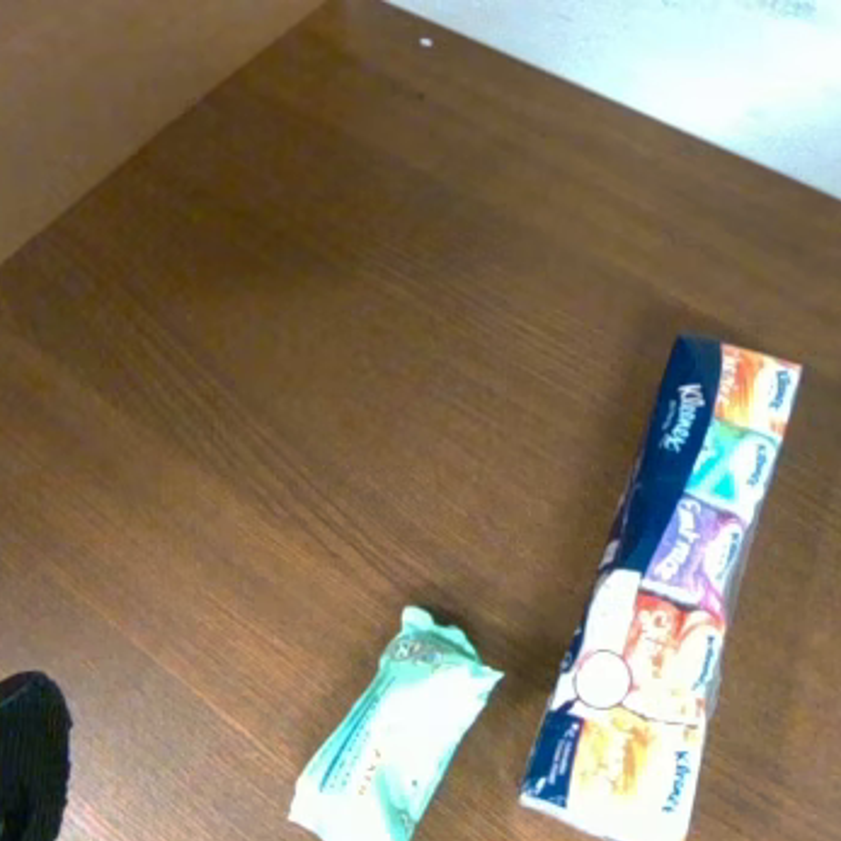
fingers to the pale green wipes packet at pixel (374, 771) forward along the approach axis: 0.194 meters.
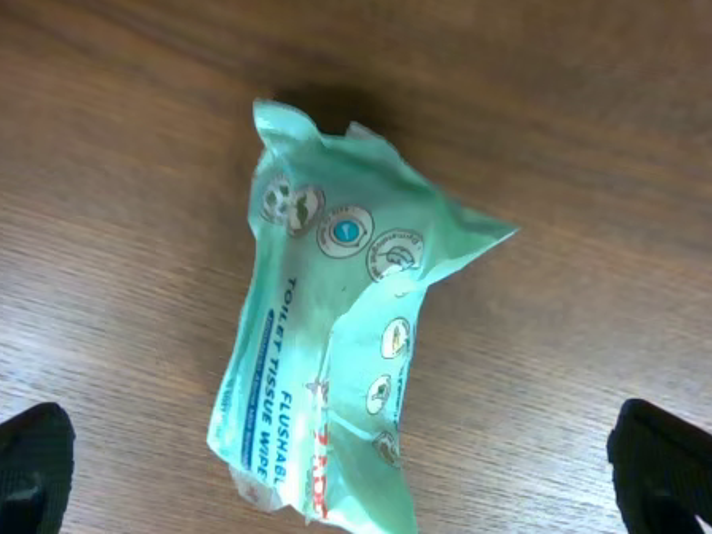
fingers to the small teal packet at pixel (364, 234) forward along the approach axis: 0.038 meters.
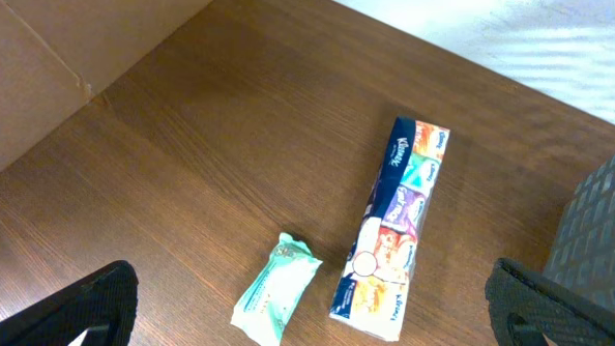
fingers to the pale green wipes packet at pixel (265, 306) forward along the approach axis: 0.192 meters.
